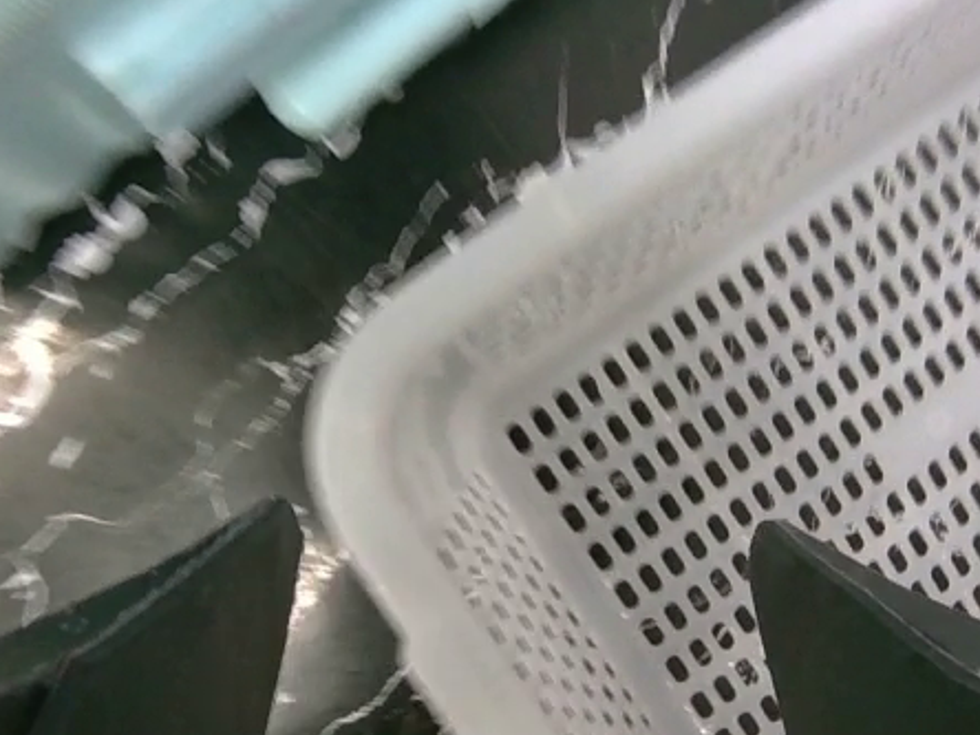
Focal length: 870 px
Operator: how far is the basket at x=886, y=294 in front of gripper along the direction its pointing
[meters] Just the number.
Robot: 0.147
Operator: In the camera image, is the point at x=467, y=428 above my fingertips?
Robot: yes
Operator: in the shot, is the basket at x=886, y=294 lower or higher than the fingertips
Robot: higher
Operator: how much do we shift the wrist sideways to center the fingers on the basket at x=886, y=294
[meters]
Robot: 0.129 right
